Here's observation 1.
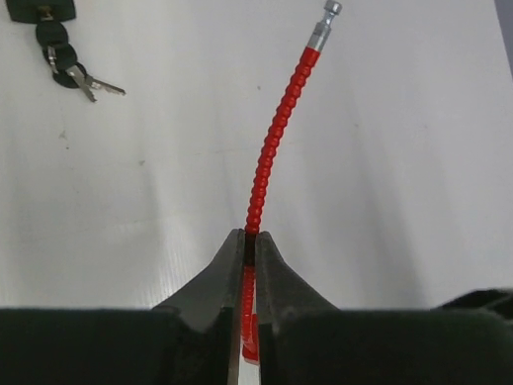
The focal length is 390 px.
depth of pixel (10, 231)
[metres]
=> I'd say 0.272 m.
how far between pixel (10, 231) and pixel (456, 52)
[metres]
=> Roughly 0.499 m.
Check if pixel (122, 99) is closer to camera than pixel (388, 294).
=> Yes
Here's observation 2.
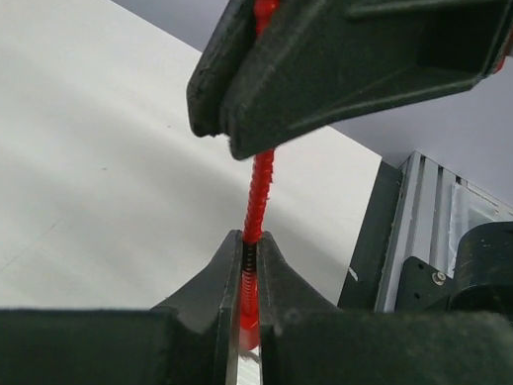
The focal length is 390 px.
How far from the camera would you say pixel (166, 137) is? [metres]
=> Pixel (166, 137) sits about 0.410 m away.
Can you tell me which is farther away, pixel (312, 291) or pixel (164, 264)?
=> Pixel (164, 264) is the more distant one.
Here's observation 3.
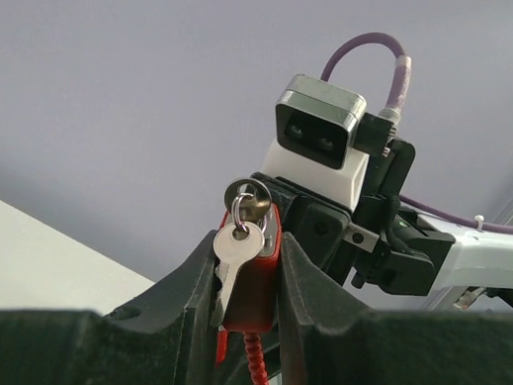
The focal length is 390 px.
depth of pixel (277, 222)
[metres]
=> It's about 0.130 m away.
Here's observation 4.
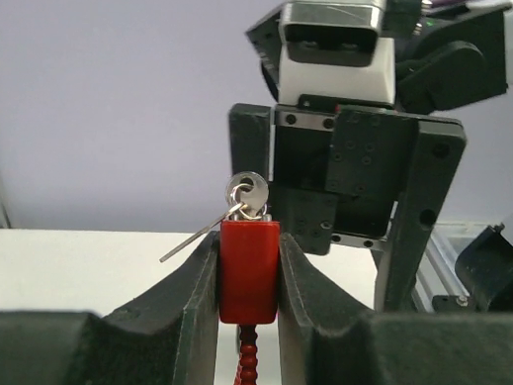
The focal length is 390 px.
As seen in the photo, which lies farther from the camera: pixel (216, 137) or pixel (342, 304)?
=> I think pixel (216, 137).
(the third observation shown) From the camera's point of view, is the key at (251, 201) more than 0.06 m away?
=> Yes
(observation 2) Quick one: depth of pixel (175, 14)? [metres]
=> Around 0.590 m.
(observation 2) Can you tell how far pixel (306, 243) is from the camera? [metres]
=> It's 0.381 m away.
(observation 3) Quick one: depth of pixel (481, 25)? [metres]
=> Looks like 0.612 m.
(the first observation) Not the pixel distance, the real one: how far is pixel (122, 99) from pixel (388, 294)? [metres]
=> Around 0.307 m.
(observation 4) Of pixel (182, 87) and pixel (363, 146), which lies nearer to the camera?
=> Pixel (363, 146) is closer.
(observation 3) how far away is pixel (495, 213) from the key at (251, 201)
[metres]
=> Best guess: 0.757 m.
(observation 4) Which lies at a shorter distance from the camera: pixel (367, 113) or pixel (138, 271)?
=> Pixel (367, 113) is closest.
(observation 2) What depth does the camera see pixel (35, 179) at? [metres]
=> Roughly 0.324 m.
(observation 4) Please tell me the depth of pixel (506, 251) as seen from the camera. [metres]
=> Approximately 0.353 m.
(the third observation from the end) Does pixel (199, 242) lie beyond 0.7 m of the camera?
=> No
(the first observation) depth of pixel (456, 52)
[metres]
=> Roughly 0.460 m from the viewpoint.
